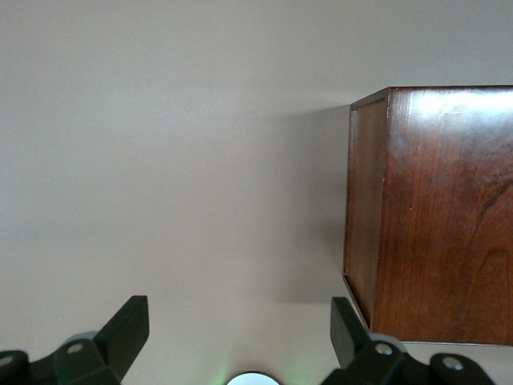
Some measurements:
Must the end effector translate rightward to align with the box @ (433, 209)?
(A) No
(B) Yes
B
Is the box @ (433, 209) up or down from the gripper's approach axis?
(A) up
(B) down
A
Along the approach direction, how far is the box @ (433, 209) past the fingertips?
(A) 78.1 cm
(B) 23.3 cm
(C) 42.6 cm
B
